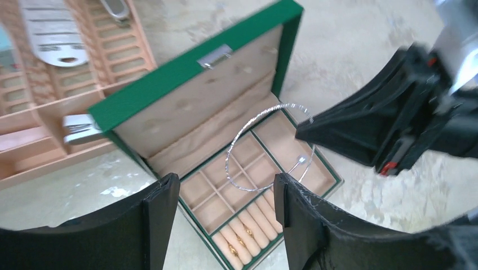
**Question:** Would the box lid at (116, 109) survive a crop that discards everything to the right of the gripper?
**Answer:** yes

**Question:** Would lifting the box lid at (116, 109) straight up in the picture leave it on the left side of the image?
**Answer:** yes

